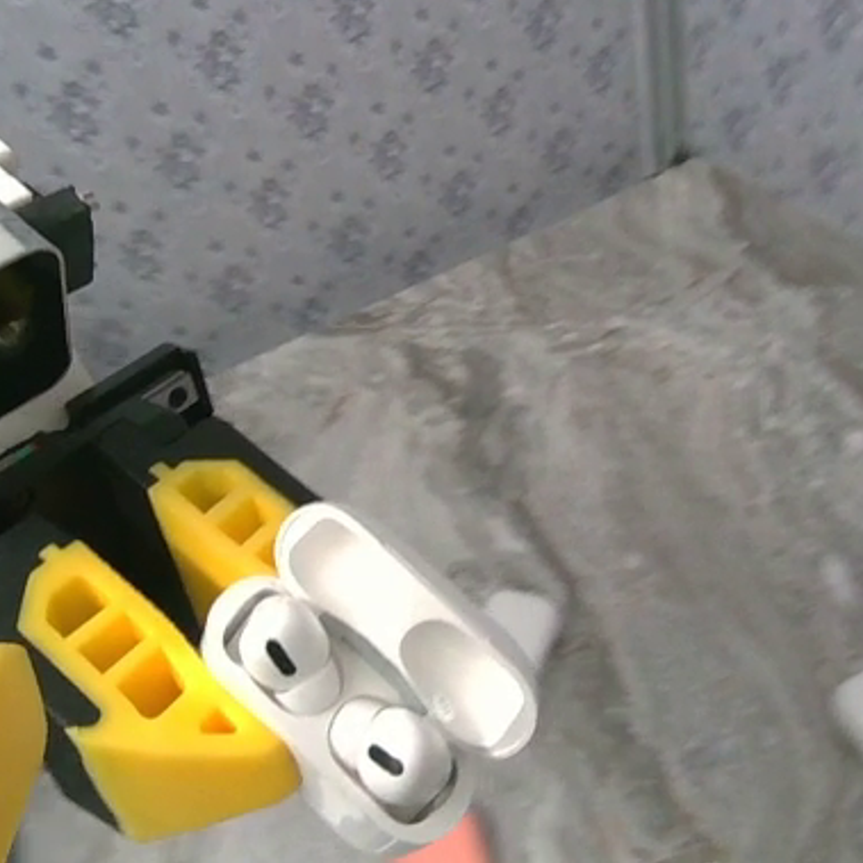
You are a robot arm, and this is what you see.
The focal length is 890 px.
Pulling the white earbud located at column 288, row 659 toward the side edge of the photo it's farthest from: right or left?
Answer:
Right.
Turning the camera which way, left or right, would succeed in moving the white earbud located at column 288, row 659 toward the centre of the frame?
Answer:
Left.
